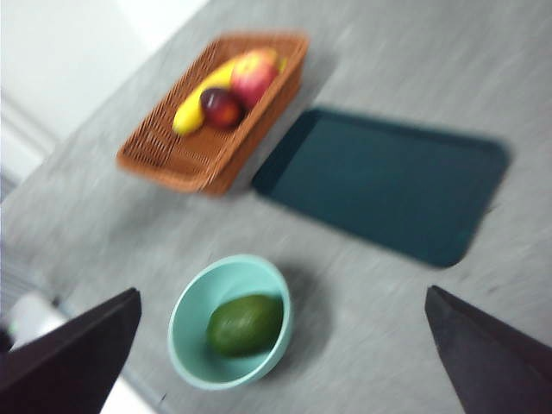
### Determine whether the tray seen at column 388, row 194 is down or up from the bowl seen at column 191, row 321 in the image.
up

### Which way, up or down in the image, would the avocado seen at column 246, row 324 have to slide to end up at the tray seen at column 388, row 194?
up

### Keeping the tray seen at column 388, row 194 where it is, which way must the avocado seen at column 246, row 324 be moved to reach it, right or left?
right

### Could you check if the bowl seen at column 191, row 321 is to the left or right of the tray seen at column 388, row 194 in this image?
left

